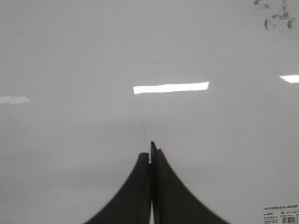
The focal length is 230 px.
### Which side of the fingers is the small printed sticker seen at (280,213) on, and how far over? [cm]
Right by 15 centimetres

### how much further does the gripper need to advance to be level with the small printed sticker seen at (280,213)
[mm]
116 millimetres

